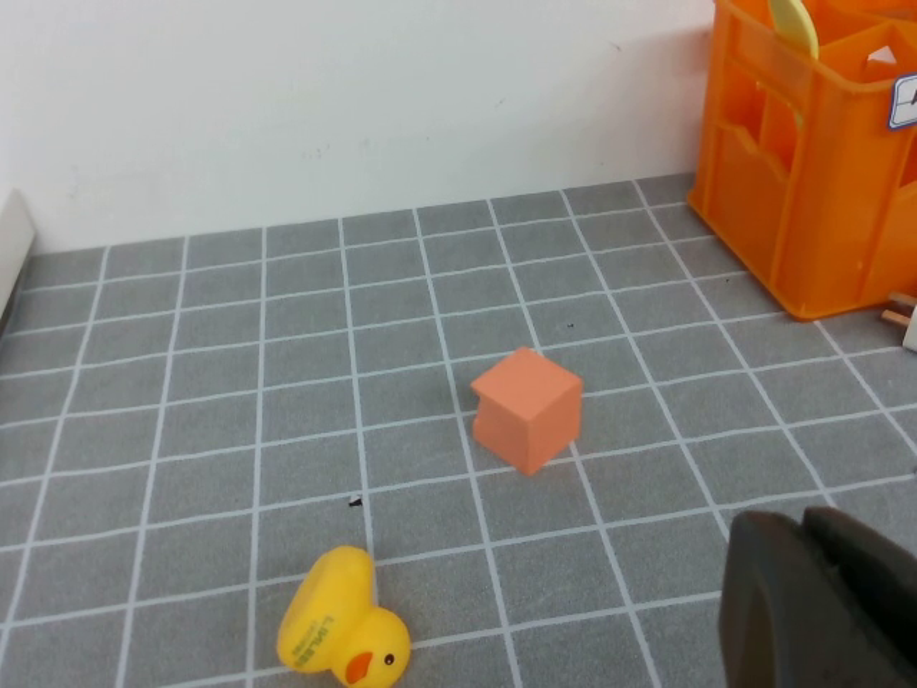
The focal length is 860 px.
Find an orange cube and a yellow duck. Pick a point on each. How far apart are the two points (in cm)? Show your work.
Orange cube: at (527, 409), depth ~ 37.6 cm
Yellow duck: at (341, 627), depth ~ 30.6 cm
Gap in the image plane ~ 10.2 cm
Depth gap = 37.6 - 30.6 = 7.0 cm
Distance = sqrt(gap in the image plane**2 + depth gap**2) = sqrt(10.2**2 + 7.0**2) = 12.4 cm
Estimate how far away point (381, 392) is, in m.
0.45
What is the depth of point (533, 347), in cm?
46.5
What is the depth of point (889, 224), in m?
0.43
